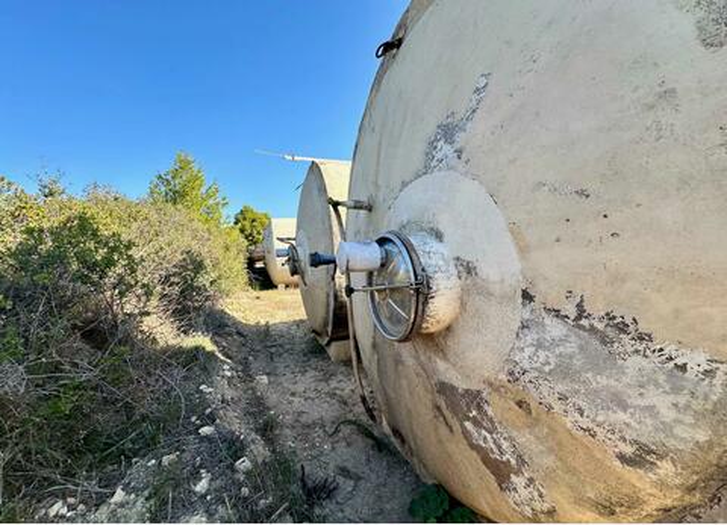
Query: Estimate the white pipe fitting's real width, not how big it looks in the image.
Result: Maybe 0.4 ft.
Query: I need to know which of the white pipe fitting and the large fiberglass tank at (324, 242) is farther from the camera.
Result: The large fiberglass tank is further away.
